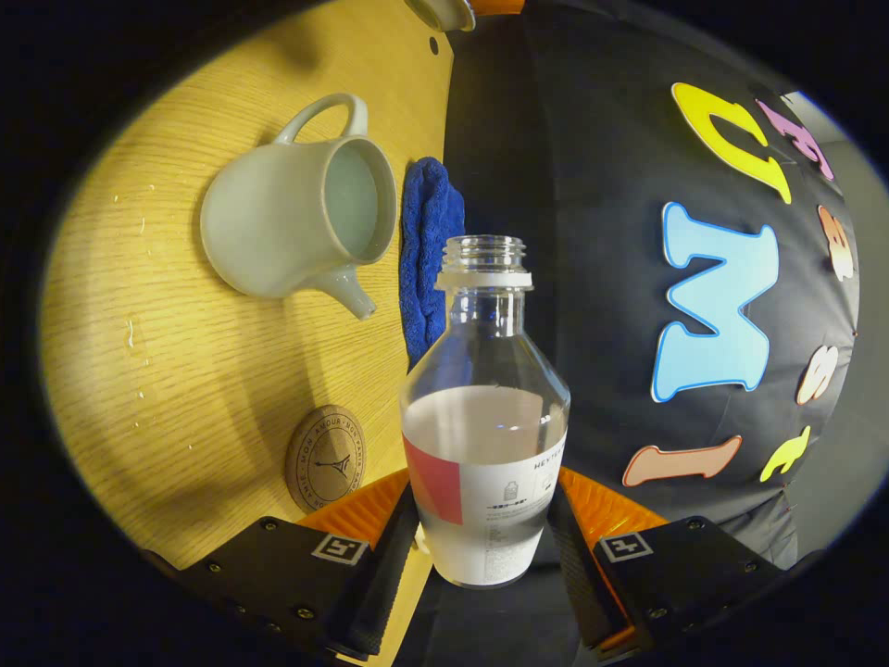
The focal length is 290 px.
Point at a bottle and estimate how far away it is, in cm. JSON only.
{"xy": [484, 395], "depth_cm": 7.9}
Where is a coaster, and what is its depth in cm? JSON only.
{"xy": [324, 457], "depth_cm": 17.5}
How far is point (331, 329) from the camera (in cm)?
21.9
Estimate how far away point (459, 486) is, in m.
0.077
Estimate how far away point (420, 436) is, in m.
0.080
